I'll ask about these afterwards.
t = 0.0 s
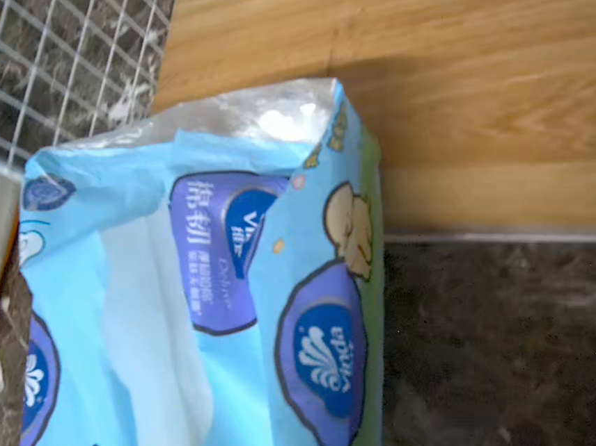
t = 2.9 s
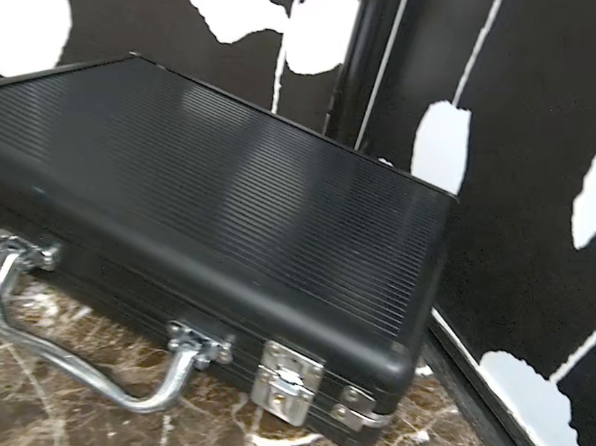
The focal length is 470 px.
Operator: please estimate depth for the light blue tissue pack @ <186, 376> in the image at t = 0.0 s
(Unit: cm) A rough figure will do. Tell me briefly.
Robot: Looks like 11cm.
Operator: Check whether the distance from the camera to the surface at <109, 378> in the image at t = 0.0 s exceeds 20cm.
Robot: no
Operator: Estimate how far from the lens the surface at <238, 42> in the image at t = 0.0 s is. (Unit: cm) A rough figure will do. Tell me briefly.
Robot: Roughly 19cm from the viewpoint.
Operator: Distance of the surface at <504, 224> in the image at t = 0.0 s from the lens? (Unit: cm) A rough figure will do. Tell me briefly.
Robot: I'd say 13cm.
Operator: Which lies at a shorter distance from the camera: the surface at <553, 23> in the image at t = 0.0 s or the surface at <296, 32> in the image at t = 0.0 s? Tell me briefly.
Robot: The surface at <553, 23> in the image at t = 0.0 s is nearer the lens.
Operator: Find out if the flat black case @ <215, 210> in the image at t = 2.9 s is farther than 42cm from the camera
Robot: no
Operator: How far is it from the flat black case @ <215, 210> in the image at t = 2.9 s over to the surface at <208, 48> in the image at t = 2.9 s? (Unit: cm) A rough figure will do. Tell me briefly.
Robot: I get 26cm.
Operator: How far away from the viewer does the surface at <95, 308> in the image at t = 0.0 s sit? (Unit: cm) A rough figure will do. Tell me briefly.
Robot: Somewhere near 12cm.
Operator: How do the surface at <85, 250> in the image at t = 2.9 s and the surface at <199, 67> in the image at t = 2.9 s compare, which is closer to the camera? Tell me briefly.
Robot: I'd say the surface at <85, 250> in the image at t = 2.9 s.
